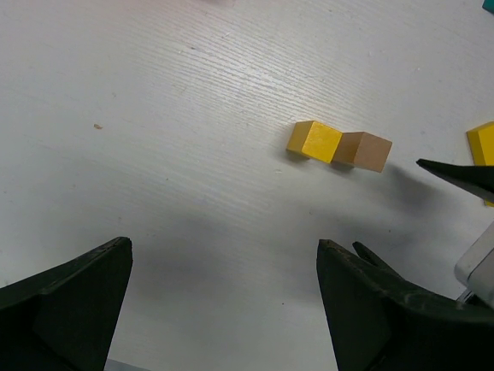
**Question:** As the camera sees it, are both 'the gripper isn't left of the yellow block seen at (314,140)' and 'the yellow block seen at (314,140) isn't right of the gripper' true?
A) yes B) no
**Answer:** B

**Question:** Were the yellow block seen at (314,140) moved across to the gripper's other side, would it appear left of the gripper in the image?
A) yes B) no
**Answer:** A

